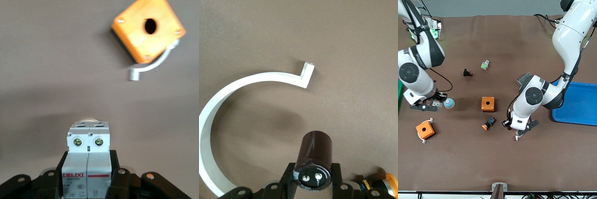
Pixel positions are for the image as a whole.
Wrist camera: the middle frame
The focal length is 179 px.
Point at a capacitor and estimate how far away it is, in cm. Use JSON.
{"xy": [313, 159], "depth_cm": 13.6}
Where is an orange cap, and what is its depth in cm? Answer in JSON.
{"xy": [396, 186], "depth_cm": 23.6}
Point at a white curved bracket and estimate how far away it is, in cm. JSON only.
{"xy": [208, 128], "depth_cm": 18.3}
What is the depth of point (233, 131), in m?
0.199
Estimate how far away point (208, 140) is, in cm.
18.6
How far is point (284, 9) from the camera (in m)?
0.186
